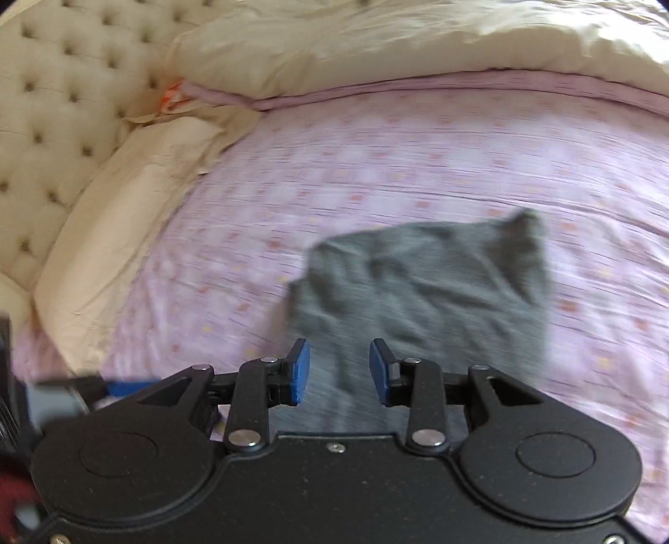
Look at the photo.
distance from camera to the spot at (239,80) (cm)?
56.6
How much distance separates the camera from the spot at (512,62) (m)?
0.360
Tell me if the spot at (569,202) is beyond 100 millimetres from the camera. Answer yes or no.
yes
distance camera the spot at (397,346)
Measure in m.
0.243
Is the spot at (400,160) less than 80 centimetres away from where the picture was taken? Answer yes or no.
yes
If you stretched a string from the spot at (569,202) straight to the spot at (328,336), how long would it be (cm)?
28.3
